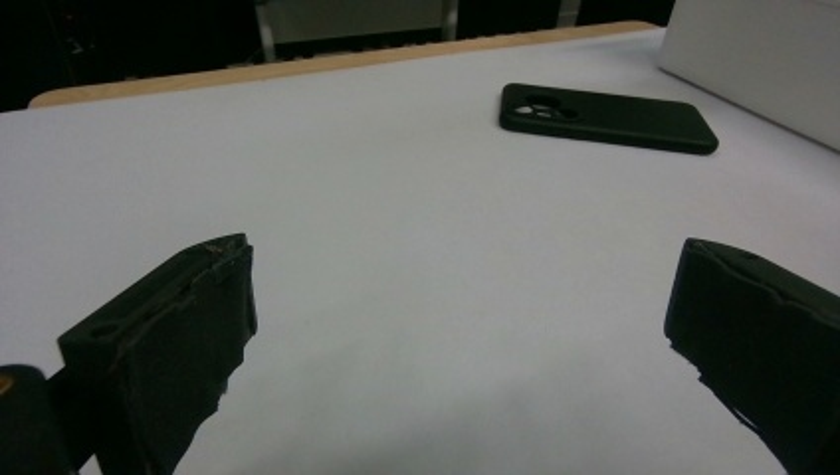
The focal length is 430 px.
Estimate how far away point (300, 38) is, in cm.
162.2
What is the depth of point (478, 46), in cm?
54.5
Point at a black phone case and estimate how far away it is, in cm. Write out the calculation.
Location: (642, 123)
Edges: (503, 105), (711, 131)
Size in pixels = √((711 − 503)² + (131 − 105)²) = 210 px
Real size ≈ 16.1 cm
Depth = focal length × real size ÷ size in pixels = 430 × 16.1 ÷ 210 = 33.0 cm
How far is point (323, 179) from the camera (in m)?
0.28
